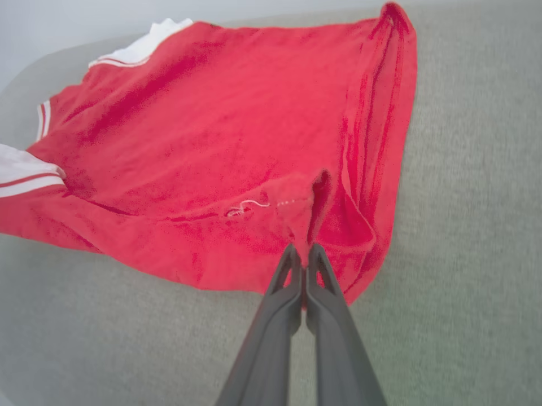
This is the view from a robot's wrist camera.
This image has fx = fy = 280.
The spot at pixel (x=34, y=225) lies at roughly 23.7 cm from the camera.
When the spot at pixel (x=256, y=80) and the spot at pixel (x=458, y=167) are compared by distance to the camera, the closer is the spot at pixel (x=458, y=167).
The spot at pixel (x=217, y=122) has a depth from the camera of 25.6 cm.
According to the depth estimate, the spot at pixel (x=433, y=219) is 16.3 cm from the camera.
